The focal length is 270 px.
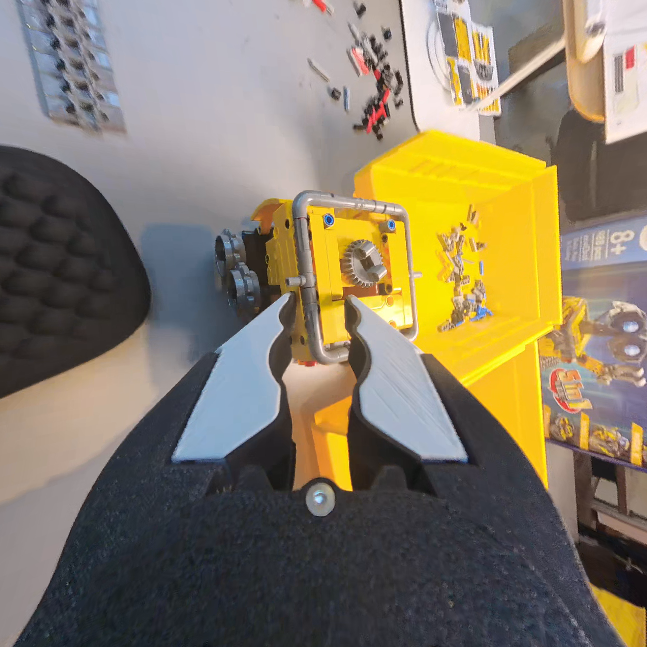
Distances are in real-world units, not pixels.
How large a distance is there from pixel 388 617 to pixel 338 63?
0.402 m

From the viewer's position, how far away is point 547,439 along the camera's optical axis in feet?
1.322

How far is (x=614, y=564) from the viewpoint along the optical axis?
1.745 m

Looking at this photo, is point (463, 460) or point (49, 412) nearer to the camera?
point (463, 460)

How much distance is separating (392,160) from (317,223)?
0.478 ft

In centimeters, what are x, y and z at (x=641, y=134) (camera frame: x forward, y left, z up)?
(145.4, -170.3, 101.0)

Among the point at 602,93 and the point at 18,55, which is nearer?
the point at 18,55

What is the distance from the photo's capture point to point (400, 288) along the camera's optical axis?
7.21 inches

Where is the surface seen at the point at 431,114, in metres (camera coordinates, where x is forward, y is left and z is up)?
(0.370, -0.147, 0.286)

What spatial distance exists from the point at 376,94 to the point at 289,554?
0.418 meters

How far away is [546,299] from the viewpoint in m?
0.394

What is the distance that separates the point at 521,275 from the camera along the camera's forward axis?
0.412 meters

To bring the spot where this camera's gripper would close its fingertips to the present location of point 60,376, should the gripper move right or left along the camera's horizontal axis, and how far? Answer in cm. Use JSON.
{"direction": "left", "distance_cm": 16.7}

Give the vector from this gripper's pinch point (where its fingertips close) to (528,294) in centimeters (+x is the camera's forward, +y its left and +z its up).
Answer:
(25.7, -30.9, 3.0)

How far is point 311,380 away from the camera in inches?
10.93

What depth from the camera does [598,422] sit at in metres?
0.358

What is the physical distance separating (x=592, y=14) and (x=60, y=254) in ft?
1.495

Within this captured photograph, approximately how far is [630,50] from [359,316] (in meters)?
0.372

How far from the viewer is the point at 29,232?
150mm

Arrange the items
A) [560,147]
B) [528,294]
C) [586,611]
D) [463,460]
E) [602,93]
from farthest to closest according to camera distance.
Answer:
[560,147] → [528,294] → [602,93] → [463,460] → [586,611]

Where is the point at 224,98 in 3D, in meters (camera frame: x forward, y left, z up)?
(0.225, 0.082, 0.186)

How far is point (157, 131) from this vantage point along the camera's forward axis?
199 millimetres

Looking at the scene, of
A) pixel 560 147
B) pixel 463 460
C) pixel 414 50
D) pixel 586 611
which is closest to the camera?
pixel 586 611

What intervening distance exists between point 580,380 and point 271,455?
0.484m

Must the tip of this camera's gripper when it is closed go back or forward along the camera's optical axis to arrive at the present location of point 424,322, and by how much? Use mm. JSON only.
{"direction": "forward", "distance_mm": 223}

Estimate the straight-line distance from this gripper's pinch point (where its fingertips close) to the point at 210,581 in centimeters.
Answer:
12.5

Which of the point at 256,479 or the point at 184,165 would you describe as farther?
the point at 184,165
